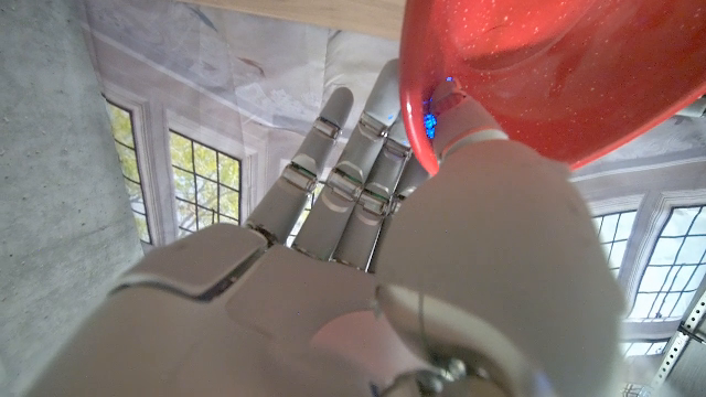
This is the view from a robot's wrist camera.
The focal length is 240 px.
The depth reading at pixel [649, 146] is 58.0cm.
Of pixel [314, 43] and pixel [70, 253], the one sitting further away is pixel [70, 253].
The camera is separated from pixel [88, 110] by 61.2cm.
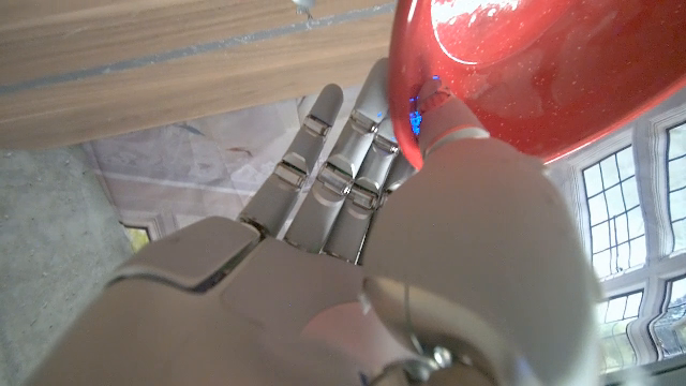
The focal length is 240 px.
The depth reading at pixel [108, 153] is 55.2cm.
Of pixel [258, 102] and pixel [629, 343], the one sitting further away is pixel [629, 343].
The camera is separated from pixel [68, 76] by 29.4cm.
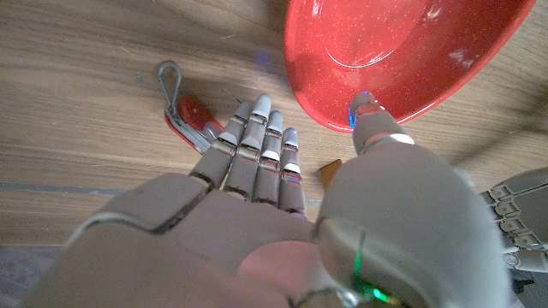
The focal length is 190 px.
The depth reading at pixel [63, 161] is 25.6cm.
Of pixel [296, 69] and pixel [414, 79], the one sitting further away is pixel [414, 79].
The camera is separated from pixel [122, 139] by 23.8cm.
